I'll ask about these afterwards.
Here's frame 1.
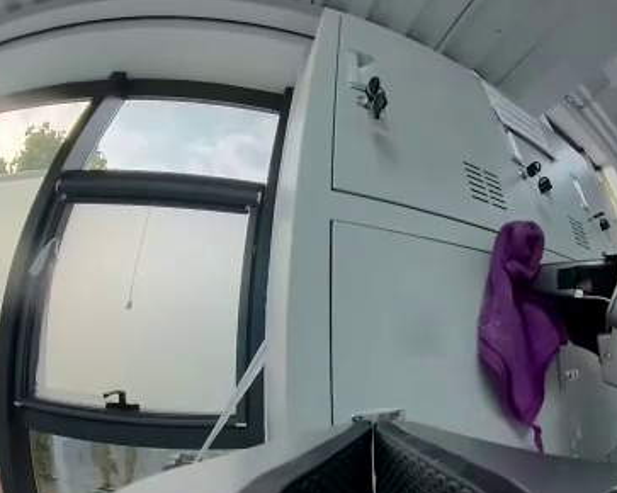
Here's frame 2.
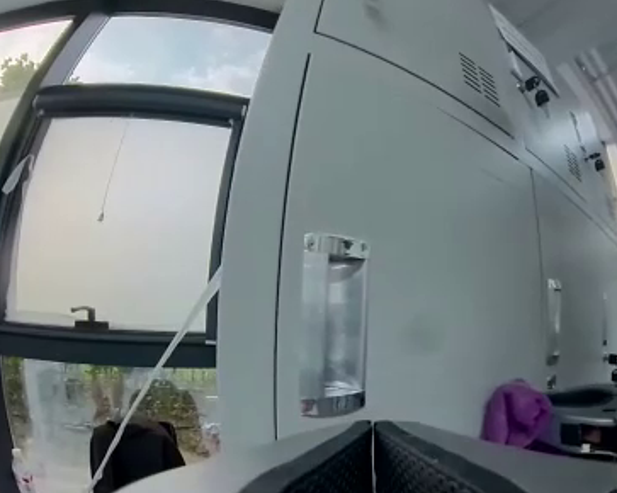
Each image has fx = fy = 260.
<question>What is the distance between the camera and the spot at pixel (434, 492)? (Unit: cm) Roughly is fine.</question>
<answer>5 cm</answer>
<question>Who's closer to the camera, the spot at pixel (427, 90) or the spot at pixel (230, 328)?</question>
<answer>the spot at pixel (230, 328)</answer>
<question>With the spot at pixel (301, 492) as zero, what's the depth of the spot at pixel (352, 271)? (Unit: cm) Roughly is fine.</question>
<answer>10 cm</answer>
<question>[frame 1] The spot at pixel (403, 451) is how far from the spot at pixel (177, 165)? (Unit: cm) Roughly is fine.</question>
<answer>124 cm</answer>
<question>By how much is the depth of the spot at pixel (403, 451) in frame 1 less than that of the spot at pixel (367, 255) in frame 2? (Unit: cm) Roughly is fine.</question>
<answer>9 cm</answer>
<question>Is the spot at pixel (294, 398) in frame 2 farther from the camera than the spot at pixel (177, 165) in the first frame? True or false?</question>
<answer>false</answer>
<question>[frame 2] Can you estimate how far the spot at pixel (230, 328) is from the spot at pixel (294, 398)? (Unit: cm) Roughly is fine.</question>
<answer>5 cm</answer>
